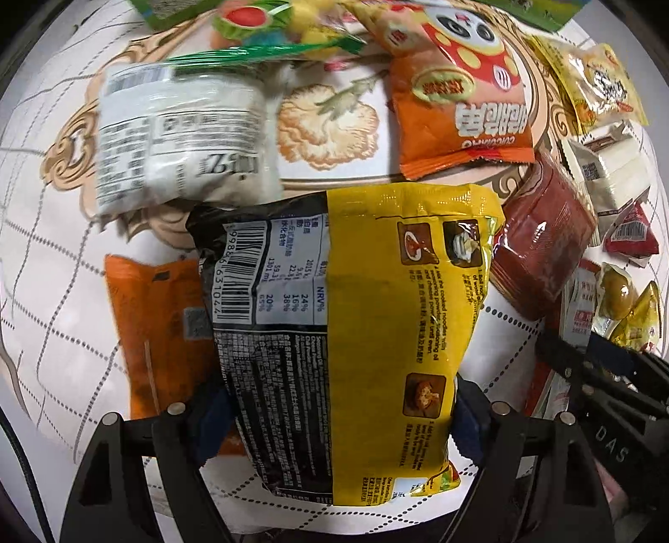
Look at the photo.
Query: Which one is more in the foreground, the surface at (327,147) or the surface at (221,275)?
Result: The surface at (221,275)
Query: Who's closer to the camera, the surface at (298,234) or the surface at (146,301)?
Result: The surface at (298,234)
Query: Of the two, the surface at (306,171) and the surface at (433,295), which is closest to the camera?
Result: The surface at (433,295)
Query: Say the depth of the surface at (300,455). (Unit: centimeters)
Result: About 8 cm
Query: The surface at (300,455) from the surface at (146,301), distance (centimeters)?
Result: About 11 cm
